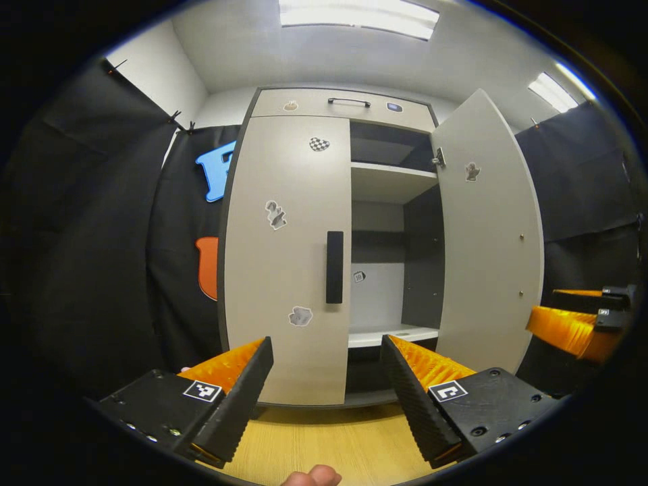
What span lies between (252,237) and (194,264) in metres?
0.542

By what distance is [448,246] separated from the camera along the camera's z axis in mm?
410

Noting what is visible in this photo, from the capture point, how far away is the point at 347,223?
404 millimetres

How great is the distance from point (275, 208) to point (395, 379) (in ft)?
1.200

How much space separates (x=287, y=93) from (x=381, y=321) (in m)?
0.859

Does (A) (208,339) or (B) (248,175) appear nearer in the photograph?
(B) (248,175)

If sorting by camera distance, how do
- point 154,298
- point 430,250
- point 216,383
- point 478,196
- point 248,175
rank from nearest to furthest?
point 216,383
point 478,196
point 248,175
point 430,250
point 154,298

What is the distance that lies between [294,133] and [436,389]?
1.681ft

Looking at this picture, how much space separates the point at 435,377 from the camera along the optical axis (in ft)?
0.250

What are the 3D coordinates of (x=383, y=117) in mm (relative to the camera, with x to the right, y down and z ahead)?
(146, -367, 450)

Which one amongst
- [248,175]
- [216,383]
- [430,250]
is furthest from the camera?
[430,250]

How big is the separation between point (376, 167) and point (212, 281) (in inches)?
28.84

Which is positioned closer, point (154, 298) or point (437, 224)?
point (437, 224)

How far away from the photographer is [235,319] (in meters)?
0.368

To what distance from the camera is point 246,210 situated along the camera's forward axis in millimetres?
391

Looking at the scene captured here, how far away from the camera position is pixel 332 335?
37.9 cm

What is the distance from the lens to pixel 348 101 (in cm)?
44.9

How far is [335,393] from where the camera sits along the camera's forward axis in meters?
0.369

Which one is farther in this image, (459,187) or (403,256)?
(403,256)

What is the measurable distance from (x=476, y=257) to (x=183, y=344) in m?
1.080

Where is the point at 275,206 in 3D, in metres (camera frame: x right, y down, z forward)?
(-0.093, -0.078, 0.397)

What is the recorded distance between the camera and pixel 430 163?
0.448 meters

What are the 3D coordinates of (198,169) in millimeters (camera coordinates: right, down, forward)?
(-574, -381, 808)
